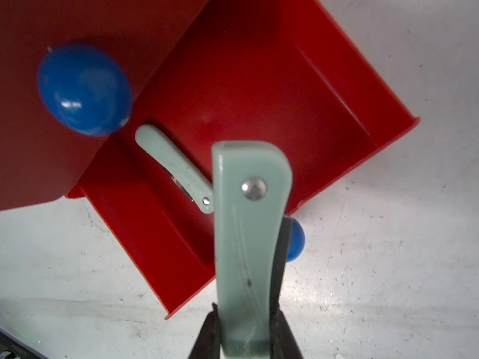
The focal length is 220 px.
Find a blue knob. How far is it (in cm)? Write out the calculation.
Location: (84, 88)
Edges: (55, 117), (115, 62)
Span in pixels = √((115 − 55)² + (117 − 62)²) = 81 px
True span ≈ 2.9 cm
Distance = focal length × true span ÷ span in pixels = 220 × 2.9 ÷ 81 = 7.9 cm
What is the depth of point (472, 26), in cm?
13.7
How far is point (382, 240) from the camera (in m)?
0.167
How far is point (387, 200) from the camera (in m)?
0.163
